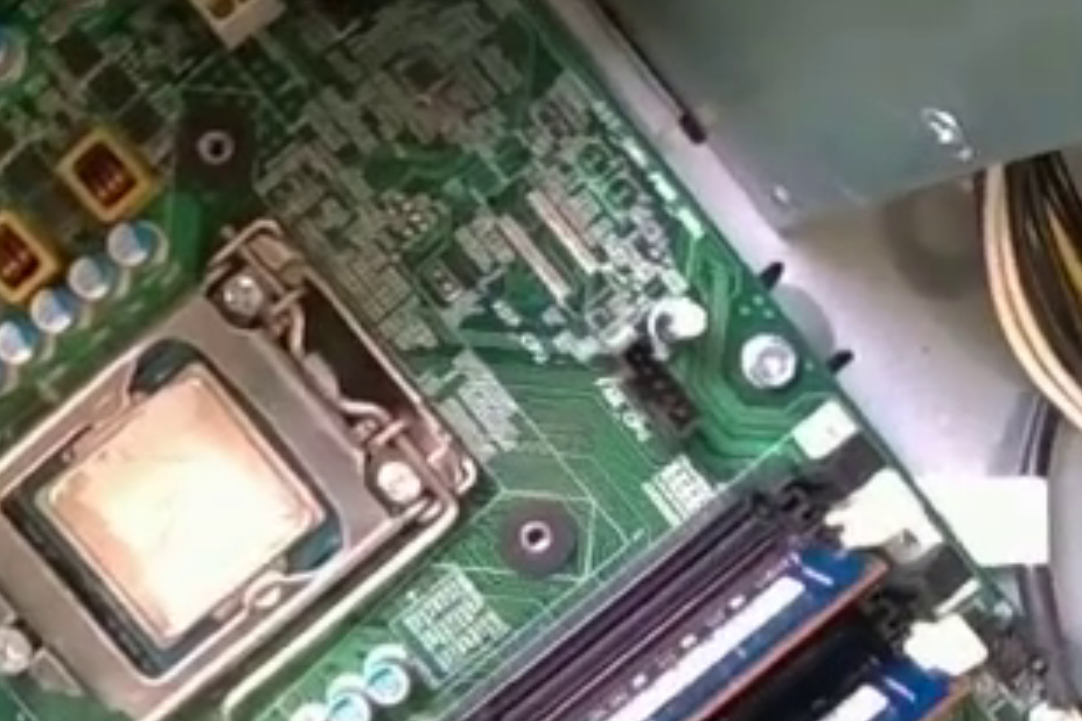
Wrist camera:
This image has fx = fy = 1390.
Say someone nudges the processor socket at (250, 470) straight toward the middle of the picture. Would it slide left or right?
Right

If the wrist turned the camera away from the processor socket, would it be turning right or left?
Right

